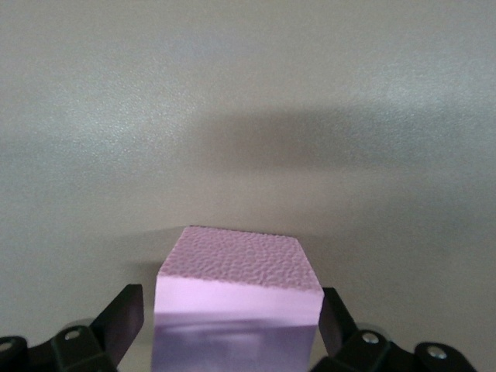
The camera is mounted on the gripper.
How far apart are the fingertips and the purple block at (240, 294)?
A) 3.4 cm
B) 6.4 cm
B
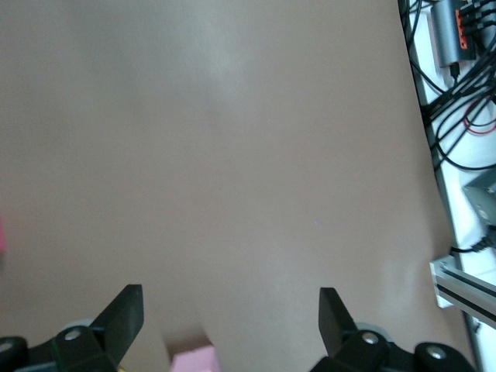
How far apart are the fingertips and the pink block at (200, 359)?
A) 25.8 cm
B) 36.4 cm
B
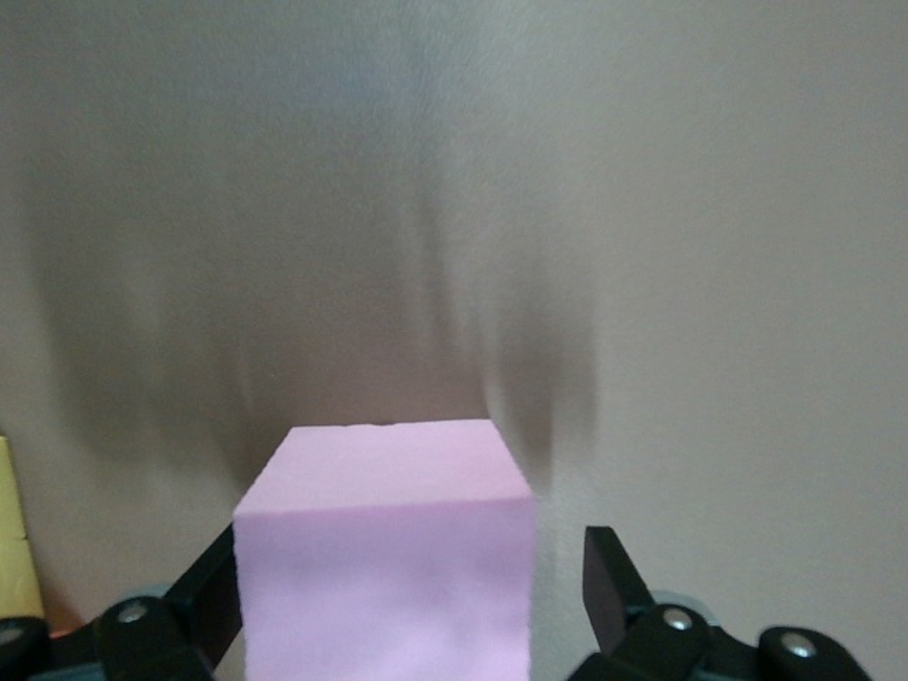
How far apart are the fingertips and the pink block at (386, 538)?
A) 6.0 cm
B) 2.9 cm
A
